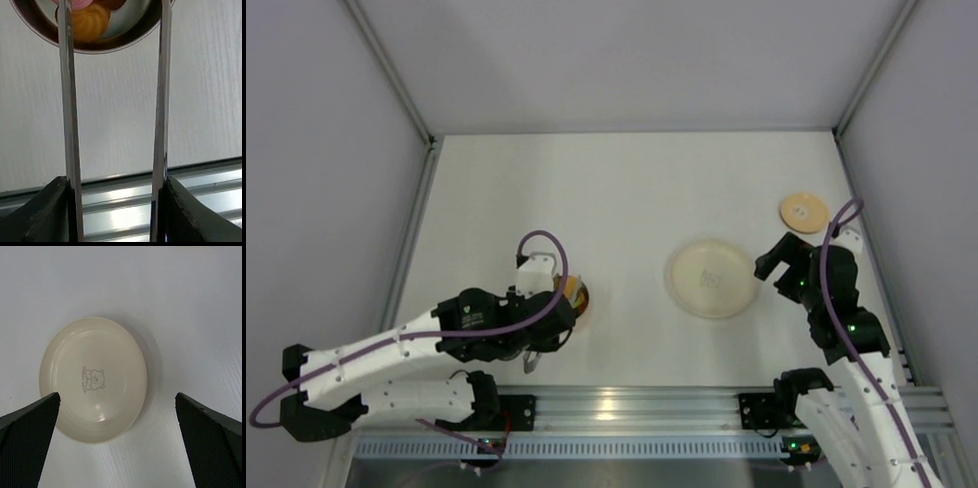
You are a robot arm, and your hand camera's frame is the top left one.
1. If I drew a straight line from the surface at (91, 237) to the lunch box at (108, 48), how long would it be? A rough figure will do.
roughly 17 centimetres
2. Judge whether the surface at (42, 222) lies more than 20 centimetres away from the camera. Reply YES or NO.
NO
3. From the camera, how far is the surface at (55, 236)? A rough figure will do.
roughly 11 centimetres
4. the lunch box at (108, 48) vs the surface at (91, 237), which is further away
the surface at (91, 237)
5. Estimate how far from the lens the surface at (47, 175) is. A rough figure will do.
roughly 32 centimetres
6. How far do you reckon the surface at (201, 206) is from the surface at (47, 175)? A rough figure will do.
roughly 23 centimetres
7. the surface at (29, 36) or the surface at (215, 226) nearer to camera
the surface at (215, 226)
